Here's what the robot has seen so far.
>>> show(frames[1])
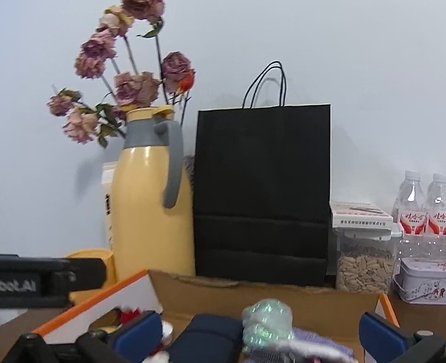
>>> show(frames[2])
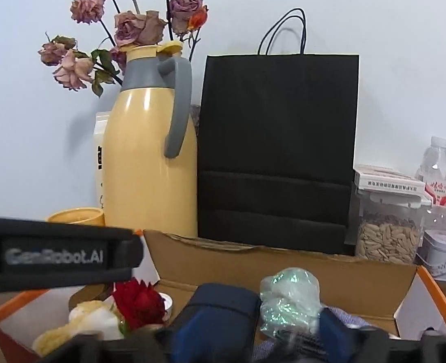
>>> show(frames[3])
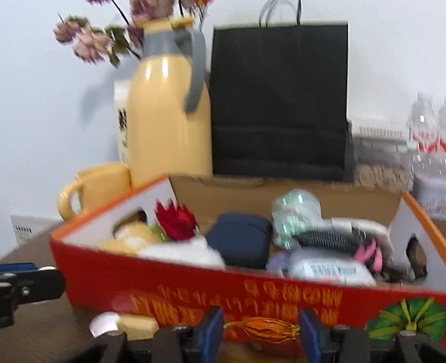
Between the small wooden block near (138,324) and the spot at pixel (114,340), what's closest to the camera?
the spot at pixel (114,340)
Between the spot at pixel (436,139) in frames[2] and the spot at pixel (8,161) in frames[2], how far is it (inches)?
about 47.9 inches
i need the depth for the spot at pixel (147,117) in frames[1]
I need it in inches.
about 18.2 inches
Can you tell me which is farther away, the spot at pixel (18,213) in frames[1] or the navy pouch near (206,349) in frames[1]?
the spot at pixel (18,213) in frames[1]
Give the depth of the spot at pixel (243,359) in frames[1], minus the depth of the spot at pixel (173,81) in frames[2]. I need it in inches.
-4.1 inches
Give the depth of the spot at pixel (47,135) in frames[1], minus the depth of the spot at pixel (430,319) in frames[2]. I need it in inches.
27.4 inches
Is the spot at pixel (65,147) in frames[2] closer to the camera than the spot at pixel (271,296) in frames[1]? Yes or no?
no
